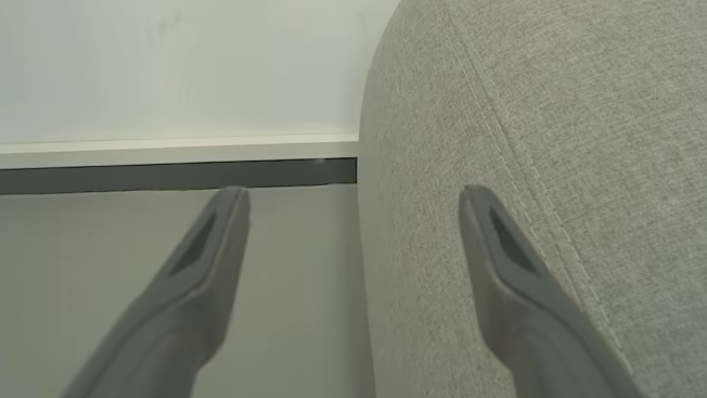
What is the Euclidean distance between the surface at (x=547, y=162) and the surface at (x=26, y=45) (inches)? 19.8 in
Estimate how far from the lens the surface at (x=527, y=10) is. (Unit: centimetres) 21.9 cm
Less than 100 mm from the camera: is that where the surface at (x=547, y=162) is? No
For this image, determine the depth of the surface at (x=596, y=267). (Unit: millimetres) 135 mm
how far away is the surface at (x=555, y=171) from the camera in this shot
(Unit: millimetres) 160 mm
